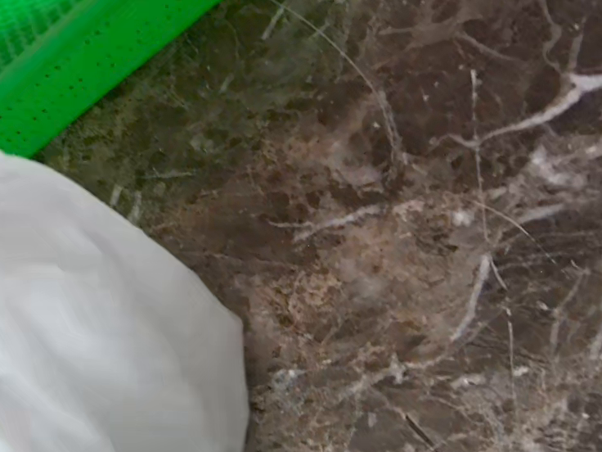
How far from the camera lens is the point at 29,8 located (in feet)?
1.248

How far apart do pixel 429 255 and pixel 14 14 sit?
33.7 cm

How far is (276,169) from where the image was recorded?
0.320 metres

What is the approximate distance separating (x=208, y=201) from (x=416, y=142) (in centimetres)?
12.0

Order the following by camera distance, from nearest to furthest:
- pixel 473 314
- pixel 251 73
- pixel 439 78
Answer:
pixel 473 314 → pixel 439 78 → pixel 251 73

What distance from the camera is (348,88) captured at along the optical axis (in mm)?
319

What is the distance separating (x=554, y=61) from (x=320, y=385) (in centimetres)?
19.1

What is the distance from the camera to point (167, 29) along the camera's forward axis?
321 mm

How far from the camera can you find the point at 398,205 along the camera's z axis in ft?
0.989

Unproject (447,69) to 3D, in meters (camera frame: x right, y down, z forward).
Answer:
(0.074, -0.078, 0.308)

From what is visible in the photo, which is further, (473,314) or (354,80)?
(354,80)

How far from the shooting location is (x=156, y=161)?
0.340 meters

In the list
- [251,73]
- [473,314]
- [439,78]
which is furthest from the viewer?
[251,73]

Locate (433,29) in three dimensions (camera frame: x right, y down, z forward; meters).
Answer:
(0.069, -0.100, 0.314)

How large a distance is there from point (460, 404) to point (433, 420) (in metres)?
0.014

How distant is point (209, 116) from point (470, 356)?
19.0cm

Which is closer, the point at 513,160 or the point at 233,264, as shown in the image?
the point at 513,160

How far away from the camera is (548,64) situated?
0.975 feet

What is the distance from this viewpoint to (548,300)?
280 millimetres

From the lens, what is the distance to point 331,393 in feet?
0.964

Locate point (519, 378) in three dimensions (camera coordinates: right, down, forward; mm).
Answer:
(97, 65, 278)

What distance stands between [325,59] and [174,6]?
0.092 metres

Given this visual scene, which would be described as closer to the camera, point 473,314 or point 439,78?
point 473,314
